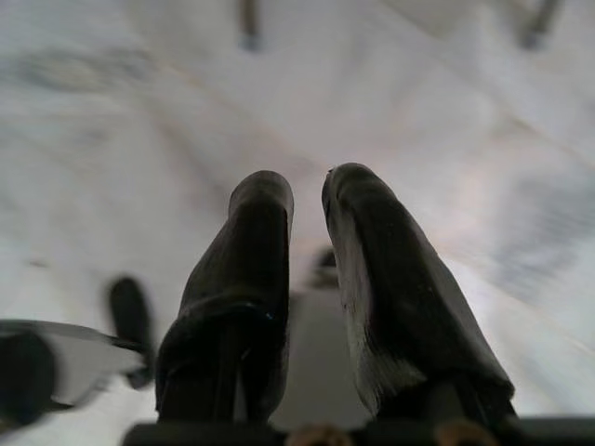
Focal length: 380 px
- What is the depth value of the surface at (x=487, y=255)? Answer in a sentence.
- The scene depth at the surface at (x=487, y=255) is 607 mm.
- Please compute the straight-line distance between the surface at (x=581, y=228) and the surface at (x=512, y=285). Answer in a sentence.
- From the surface at (x=581, y=228) to the surface at (x=512, y=285) it is 145 mm.
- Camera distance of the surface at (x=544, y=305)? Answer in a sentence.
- The photo places the surface at (x=544, y=305) at a depth of 604 mm.
